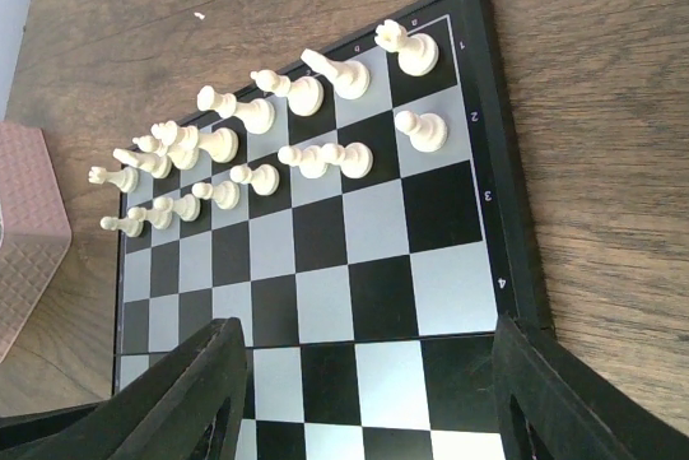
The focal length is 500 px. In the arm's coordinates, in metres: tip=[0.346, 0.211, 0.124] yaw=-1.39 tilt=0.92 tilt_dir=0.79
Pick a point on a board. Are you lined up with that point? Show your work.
Board: pixel (367, 286)
Going straight down, the gripper lands at: (550, 329)
Gap right in the picture ≈ -0.068 m
Gap up in the picture ≈ 0.017 m
Picture right, in the arm's axes = (cos(yaw), sin(yaw)) = (cos(-1.39), sin(-1.39)) = (0.180, -0.984)
Picture up, in the arm's axes = (-sin(yaw), cos(yaw)) = (0.984, 0.180)
Move = gap right · picture right + gap up · picture up = -0.068 · (0.180, -0.984) + 0.017 · (0.984, 0.180) = (0.004, 0.070) m
Target = tip + move = (0.346, 0.211) + (0.004, 0.070) = (0.350, 0.281) m
Distance to move = √(0.004² + 0.070²) = 0.070 m
Lined up (within 0.02 m)? 0.070 ≥ 0.02, so no
